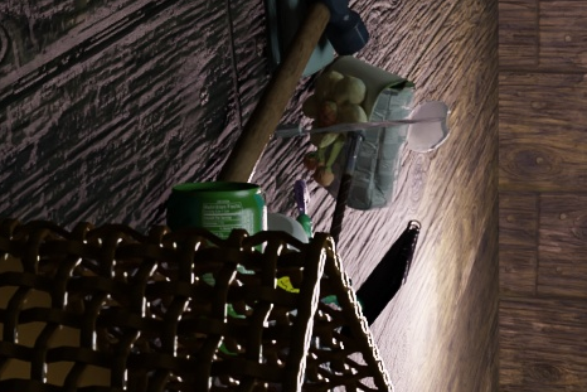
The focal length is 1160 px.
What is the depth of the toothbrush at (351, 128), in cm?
119.3
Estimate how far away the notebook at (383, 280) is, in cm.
140.3
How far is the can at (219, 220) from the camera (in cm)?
95.9
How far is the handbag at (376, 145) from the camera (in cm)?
133.1
